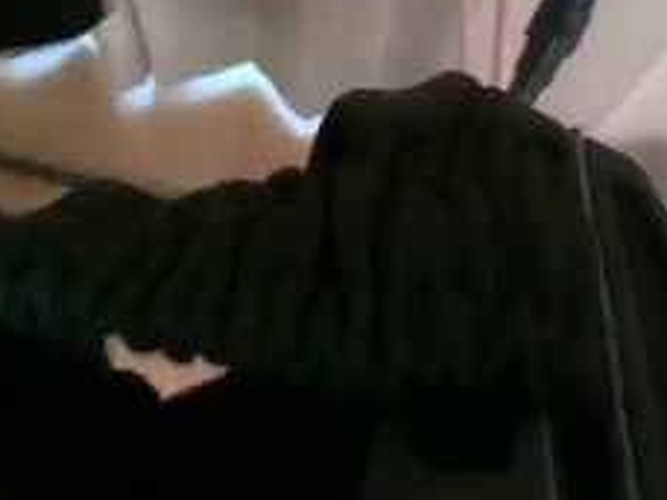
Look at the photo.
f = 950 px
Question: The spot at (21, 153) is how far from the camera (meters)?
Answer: ~1.411 m

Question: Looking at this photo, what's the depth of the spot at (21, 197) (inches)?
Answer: ~53.8 in

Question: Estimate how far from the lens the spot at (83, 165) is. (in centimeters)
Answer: ~140.3 cm

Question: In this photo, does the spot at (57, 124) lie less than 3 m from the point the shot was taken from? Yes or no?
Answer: yes

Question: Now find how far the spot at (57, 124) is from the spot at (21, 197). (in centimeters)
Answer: ~12.5 cm

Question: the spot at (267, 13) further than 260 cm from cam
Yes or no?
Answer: no

